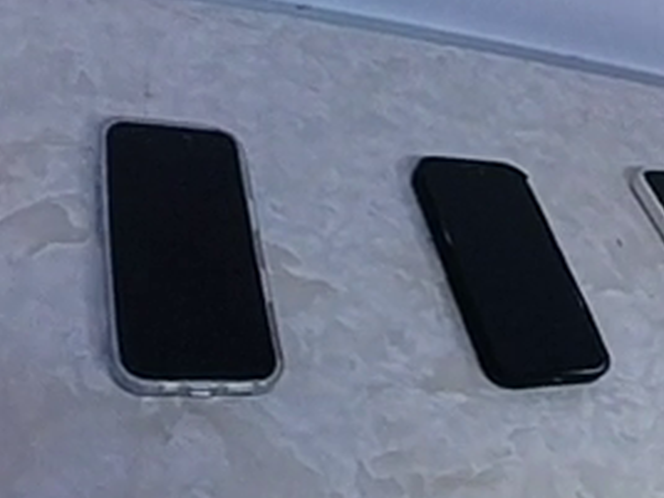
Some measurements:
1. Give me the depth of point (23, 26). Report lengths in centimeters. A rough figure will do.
Approximately 47cm.
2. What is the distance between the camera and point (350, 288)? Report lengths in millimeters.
It's 436mm away.
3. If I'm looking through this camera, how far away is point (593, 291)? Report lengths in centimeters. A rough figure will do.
Approximately 50cm.
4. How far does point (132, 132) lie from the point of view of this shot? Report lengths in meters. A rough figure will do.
About 0.43m.
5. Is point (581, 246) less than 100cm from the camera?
Yep.
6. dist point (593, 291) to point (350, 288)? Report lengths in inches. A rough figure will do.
That's roughly 6in.
